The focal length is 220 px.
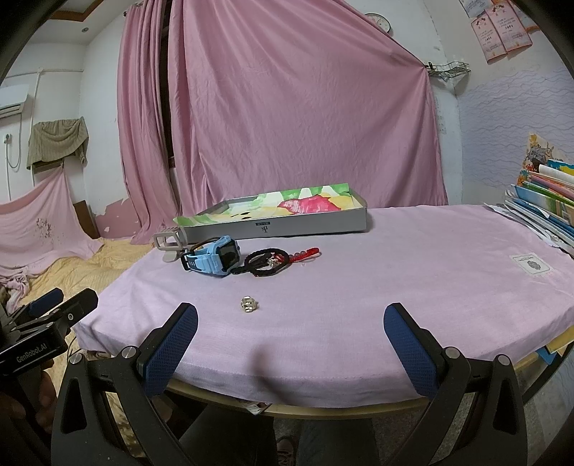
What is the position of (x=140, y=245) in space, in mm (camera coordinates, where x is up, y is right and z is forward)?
(-25, -1159, 1446)

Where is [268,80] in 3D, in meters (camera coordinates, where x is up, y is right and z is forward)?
(0.887, -0.110, 0.972)

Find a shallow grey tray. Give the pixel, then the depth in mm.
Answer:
[279,224], 336 mm

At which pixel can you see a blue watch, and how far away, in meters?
[215, 256], 0.244 meters

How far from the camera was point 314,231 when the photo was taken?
13.18 inches

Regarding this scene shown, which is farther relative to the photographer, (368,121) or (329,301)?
(368,121)

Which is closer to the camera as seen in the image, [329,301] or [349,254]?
[329,301]

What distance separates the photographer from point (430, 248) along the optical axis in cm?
25.1

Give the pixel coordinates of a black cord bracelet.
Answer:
(263,263)

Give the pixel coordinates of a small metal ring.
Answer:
(248,304)

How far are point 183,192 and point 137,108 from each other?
0.878 m

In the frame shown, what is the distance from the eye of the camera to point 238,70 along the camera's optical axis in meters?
0.956

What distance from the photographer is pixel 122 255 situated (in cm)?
131.8

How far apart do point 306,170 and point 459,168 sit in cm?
99.5

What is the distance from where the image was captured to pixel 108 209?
1.674 m

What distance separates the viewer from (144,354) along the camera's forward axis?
0.060m

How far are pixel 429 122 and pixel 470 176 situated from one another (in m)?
0.424

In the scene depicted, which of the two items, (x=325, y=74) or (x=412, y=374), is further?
(x=325, y=74)

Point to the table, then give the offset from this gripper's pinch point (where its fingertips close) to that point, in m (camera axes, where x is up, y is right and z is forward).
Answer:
(394,286), offset (-0.008, 0.102, 0.065)

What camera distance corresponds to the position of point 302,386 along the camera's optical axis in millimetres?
121

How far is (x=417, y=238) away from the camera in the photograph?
286mm

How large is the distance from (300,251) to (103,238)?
7.836 feet
